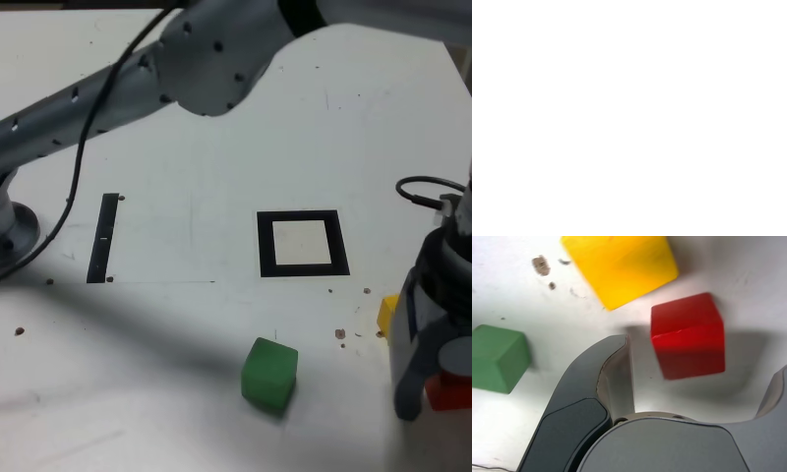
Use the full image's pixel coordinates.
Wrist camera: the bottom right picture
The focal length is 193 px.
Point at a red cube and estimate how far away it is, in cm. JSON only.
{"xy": [687, 334], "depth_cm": 10.8}
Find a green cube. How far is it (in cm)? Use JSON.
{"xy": [498, 357], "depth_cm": 14.7}
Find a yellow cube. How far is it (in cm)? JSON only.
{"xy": [620, 265], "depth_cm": 8.6}
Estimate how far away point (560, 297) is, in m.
0.144
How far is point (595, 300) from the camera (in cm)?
14.3
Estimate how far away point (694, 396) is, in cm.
20.4
